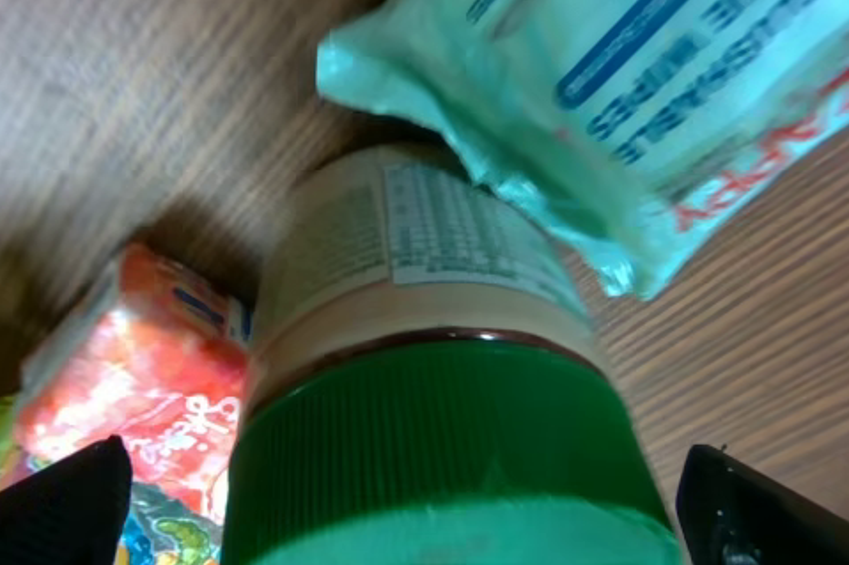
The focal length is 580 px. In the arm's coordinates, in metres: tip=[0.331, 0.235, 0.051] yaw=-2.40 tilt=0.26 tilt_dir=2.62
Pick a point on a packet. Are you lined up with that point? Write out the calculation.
Packet: pixel (628, 73)
Where the gripper would land: (384, 239)
Gap right in the image ≈ 0.034 m
Gap up in the image ≈ 0.056 m
Image right, in the arm's axes = (cos(yaw), sin(yaw)) = (cos(-2.40), sin(-2.40)) = (-0.737, -0.675)
Image up, in the arm's axes = (-sin(yaw), cos(yaw)) = (0.675, -0.737)
Move = gap right × image right + gap up × image up = 0.034 × (-0.737, -0.675) + 0.056 × (0.675, -0.737) = (0.013, -0.064) m
Goal = tip + move = (0.331, 0.235) + (0.013, -0.064) = (0.344, 0.171) m
Length of the move = √(0.013² + (-0.064)²) = 0.065 m
Lined up (within 0.02 m)? 0.065 ≥ 0.02, so no
